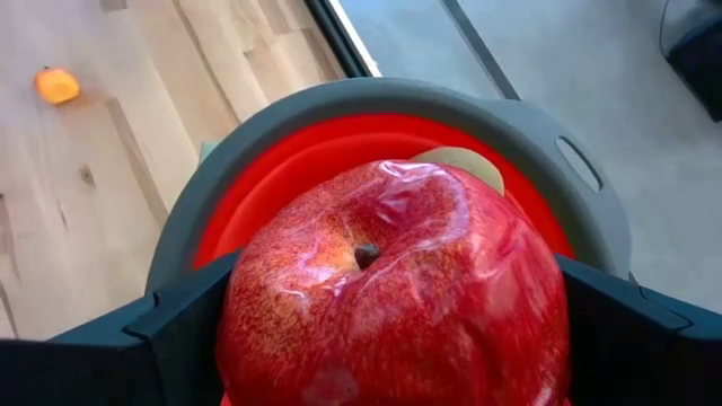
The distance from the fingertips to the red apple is 44 millimetres.
